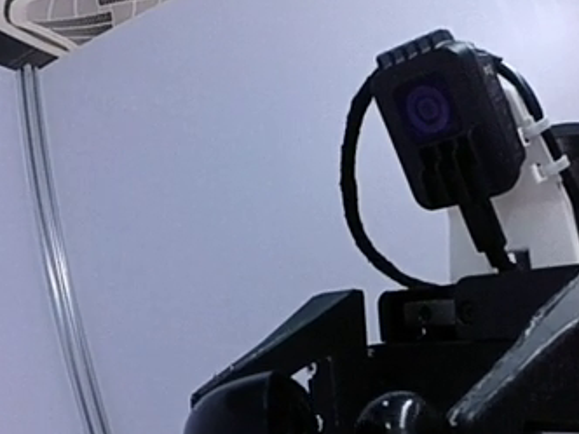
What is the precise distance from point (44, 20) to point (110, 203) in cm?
220.0

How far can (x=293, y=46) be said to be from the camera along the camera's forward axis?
0.870 meters

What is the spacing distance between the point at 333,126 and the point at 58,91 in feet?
1.673

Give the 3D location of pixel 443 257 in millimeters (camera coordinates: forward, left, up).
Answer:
(765, -195, -50)

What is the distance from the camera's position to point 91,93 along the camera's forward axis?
0.993 m

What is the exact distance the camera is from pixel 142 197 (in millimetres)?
936

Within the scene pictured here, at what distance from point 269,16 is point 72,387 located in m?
0.646

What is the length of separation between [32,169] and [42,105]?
0.395 feet

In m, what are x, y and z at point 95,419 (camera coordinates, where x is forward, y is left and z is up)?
(0.923, 0.319, -0.314)

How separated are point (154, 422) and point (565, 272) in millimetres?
843

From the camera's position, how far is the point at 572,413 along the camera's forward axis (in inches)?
5.97

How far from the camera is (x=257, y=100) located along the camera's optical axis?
881 millimetres

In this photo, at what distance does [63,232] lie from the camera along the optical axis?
38.86 inches

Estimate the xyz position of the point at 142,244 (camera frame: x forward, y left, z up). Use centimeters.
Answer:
(92.8, 22.6, -3.9)

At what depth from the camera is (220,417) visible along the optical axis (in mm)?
74

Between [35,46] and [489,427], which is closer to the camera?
[489,427]

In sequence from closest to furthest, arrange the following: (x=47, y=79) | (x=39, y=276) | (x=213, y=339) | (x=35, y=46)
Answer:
1. (x=213, y=339)
2. (x=39, y=276)
3. (x=47, y=79)
4. (x=35, y=46)

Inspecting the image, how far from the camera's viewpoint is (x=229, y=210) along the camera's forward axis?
2.888 feet

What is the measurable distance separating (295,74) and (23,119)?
19.63 inches

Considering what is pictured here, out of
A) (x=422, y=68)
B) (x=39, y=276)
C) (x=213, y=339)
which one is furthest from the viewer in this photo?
(x=39, y=276)

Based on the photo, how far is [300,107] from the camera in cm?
85.6

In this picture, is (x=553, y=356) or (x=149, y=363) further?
(x=149, y=363)
